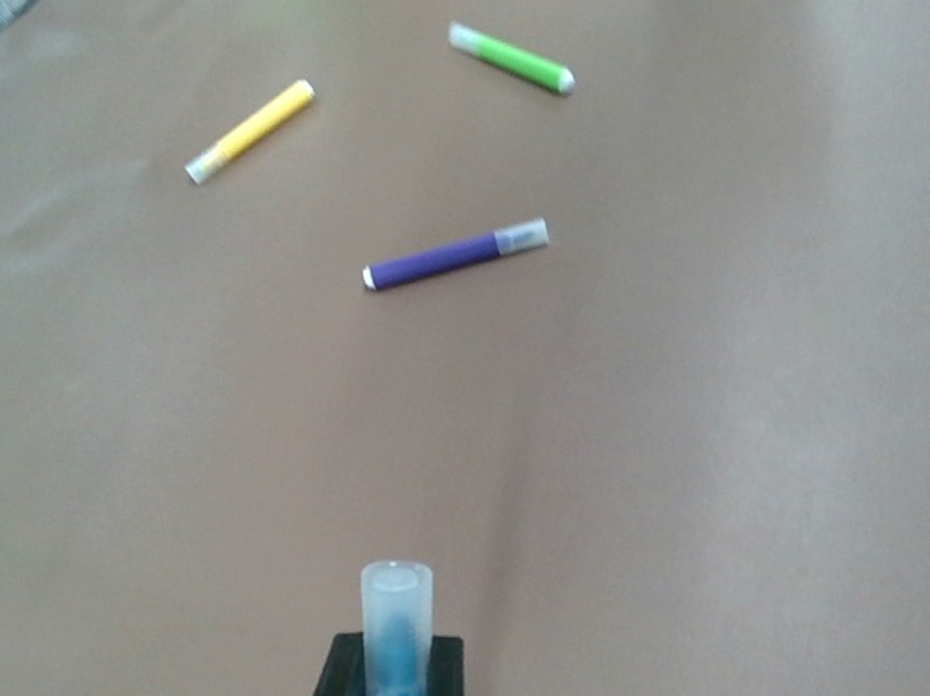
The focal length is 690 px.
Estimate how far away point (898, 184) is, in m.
0.431
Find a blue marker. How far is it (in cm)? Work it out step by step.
Position in the image: (528, 235)
Edge pixels: (363, 280), (546, 231)
Size in pixels = sqrt((546 - 363)^2 + (280 - 231)^2) = 189 px
Real size ≈ 13.1 cm
Depth = focal length * real size / size in pixels = 690 * 13.1 / 189 = 47.8 cm
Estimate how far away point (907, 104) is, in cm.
45.6
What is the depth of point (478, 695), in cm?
35.9
